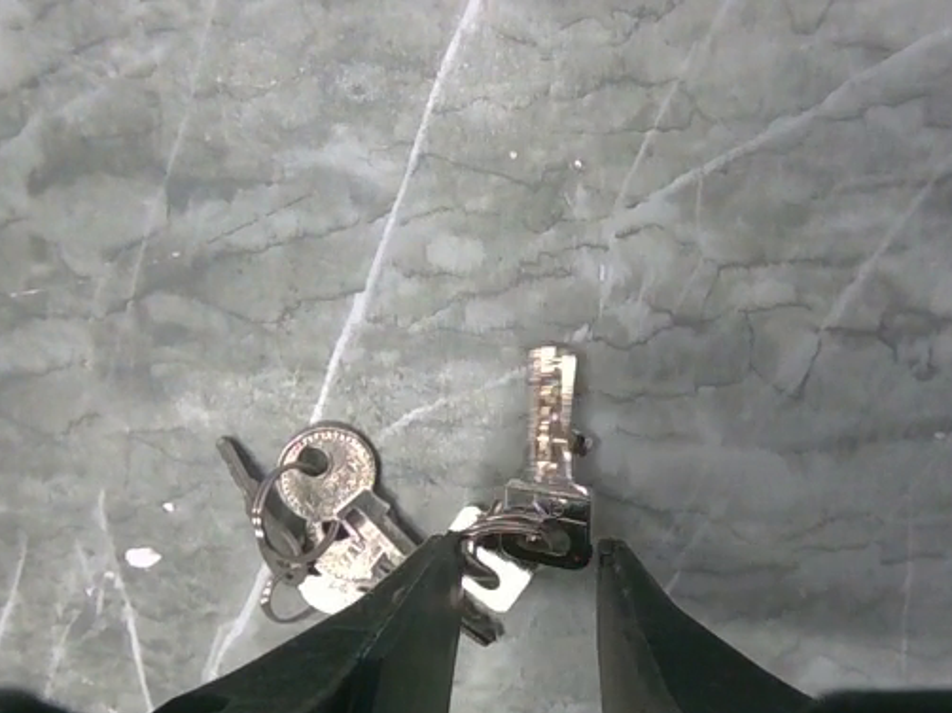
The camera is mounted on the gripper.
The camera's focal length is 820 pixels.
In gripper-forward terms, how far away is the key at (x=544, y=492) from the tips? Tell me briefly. Roughly 0.011m.
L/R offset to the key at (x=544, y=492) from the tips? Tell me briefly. Maybe 0.003m to the right.
